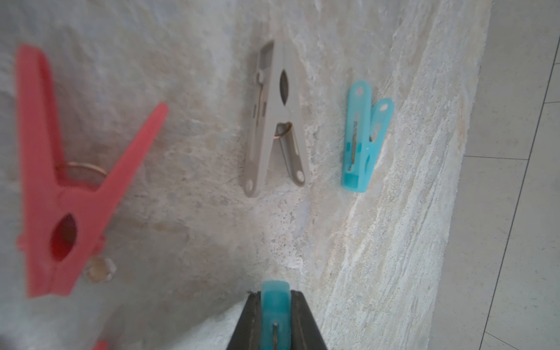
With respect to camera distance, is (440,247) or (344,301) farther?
(440,247)

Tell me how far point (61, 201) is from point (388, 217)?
0.19 m

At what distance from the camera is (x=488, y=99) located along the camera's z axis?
284mm

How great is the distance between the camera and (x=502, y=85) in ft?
0.90

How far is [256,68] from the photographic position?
87mm

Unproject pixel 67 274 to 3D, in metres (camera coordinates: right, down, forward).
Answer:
(-0.056, 0.024, 0.052)

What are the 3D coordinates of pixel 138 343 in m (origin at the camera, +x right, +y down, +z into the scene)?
(-0.054, 0.059, 0.075)

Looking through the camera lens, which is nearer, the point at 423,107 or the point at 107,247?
the point at 107,247

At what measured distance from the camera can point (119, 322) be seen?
2.76 inches

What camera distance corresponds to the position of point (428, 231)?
231 millimetres

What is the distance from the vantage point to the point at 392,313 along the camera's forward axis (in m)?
0.21

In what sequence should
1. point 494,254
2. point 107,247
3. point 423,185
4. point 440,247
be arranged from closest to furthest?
point 107,247 → point 423,185 → point 440,247 → point 494,254

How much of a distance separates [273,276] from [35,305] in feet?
0.28

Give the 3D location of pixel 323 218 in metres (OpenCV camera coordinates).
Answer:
(0.026, 0.025, 0.126)

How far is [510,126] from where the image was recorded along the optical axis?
27.1 cm

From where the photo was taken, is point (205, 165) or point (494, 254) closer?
point (205, 165)

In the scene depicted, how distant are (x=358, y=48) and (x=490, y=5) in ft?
0.72

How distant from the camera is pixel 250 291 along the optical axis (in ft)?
0.33

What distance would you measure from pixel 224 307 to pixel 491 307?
404 millimetres

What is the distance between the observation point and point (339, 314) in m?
0.15

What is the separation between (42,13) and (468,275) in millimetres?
467

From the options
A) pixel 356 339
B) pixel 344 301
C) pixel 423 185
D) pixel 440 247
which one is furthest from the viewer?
pixel 440 247

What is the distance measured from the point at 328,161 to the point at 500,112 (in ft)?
1.01
